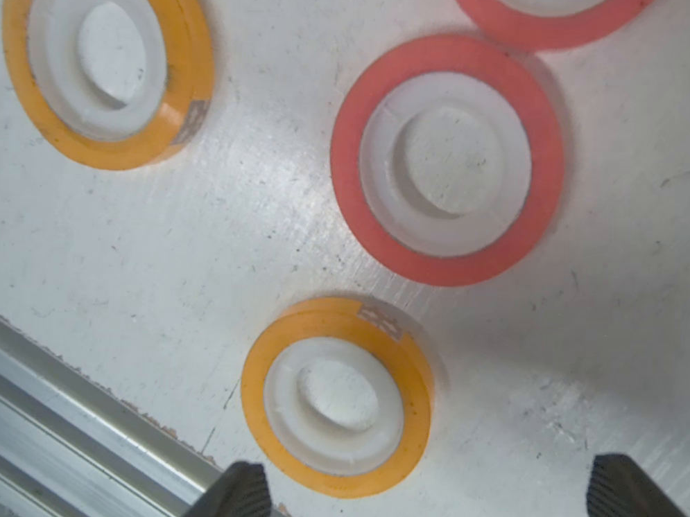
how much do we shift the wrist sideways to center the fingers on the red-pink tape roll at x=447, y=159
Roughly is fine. Right 8 mm.
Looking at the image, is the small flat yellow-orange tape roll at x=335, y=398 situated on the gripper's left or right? Left.
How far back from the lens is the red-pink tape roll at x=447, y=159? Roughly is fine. 111 mm.
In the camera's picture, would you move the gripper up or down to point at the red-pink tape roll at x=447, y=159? Up.
